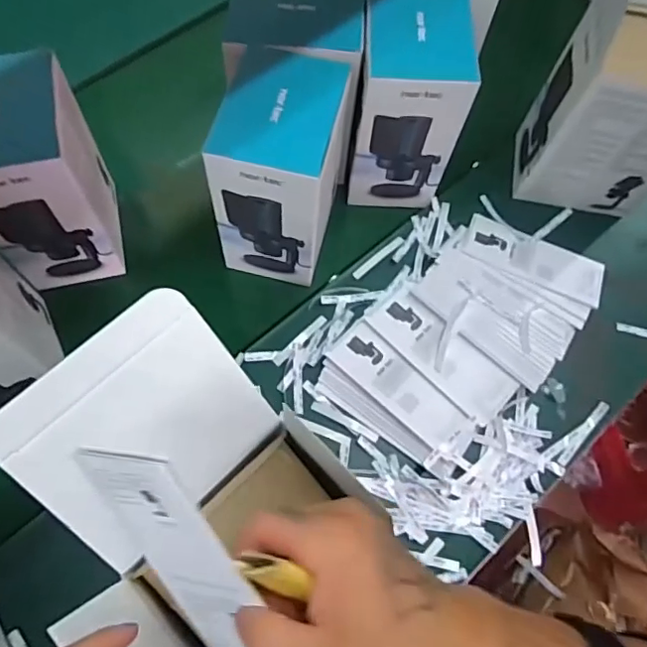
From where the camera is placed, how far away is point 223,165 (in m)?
0.514

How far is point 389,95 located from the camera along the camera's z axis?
58.1 cm

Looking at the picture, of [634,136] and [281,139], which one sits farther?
[634,136]

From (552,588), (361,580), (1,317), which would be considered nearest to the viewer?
(361,580)

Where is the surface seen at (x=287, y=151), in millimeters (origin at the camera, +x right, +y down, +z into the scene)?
(-35, -164, 514)

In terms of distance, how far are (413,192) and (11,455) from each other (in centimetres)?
57.8

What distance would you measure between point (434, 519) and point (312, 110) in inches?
17.73

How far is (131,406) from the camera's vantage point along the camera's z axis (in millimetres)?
354

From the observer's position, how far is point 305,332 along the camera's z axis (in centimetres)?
68.2

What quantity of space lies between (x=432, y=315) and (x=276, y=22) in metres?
0.702

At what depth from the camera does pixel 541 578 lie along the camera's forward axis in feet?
2.814

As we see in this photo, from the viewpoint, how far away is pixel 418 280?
70.3 centimetres

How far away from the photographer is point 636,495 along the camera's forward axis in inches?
50.74

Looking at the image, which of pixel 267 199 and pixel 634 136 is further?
pixel 634 136

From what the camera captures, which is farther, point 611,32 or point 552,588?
point 552,588

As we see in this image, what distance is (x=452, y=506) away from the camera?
62.0 cm

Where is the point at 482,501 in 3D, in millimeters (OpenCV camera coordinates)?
(173, 194, 624)

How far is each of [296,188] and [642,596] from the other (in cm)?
74.6

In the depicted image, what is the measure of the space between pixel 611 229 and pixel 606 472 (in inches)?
30.32

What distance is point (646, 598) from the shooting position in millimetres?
807

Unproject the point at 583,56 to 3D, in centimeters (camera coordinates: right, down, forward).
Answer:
(28.1, -29.0, 59.9)

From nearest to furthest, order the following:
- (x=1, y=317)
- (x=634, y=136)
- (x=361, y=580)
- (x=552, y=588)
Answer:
(x=361, y=580) → (x=1, y=317) → (x=634, y=136) → (x=552, y=588)

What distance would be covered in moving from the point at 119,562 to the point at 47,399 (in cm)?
12.4
